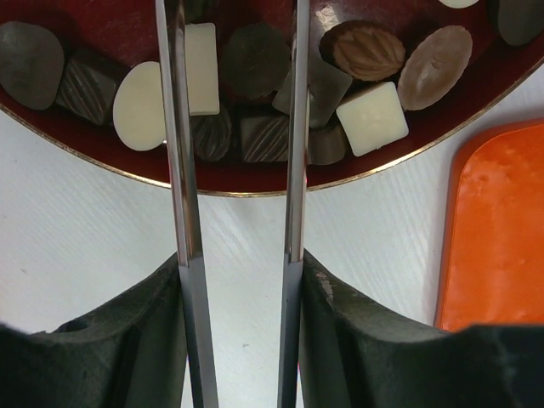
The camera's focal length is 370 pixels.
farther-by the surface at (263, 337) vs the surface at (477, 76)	9.1cm.
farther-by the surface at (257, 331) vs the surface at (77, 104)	10.0cm.
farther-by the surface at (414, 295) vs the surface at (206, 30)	10.3cm.
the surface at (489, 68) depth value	16.8cm.
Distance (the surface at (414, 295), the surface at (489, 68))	14.7cm.
